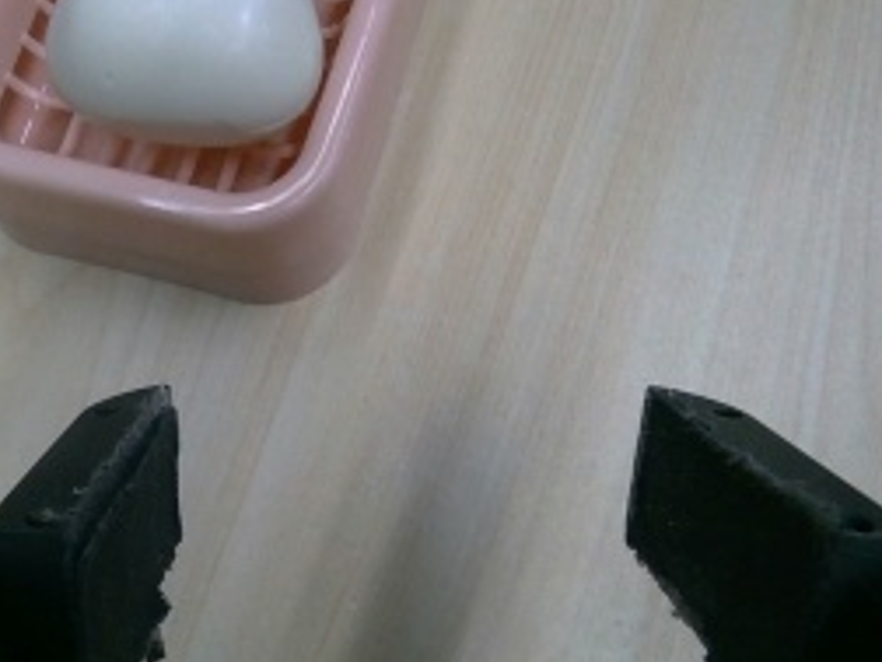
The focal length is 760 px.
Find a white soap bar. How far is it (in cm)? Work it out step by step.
Position in the image: (183, 50)
Edge pixels: (50, 59), (320, 59)
Size in the image = 320 - 50 = 270 px
Actual size ≈ 4.8 cm
Distance from the camera = focal length · actual size / size in the image = 760 · 4.8 / 270 = 13.5 cm
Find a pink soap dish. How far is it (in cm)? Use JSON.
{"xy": [229, 222], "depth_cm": 13.5}
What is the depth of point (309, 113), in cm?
14.5
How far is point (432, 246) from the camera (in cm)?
16.7
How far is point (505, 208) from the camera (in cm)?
16.8
